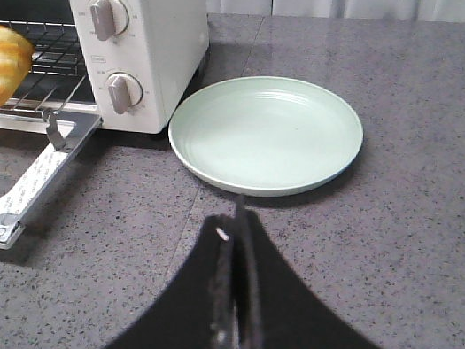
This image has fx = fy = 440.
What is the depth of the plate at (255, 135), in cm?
43.1
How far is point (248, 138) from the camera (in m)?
0.466
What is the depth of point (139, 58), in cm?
39.1
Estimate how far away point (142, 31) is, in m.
0.375
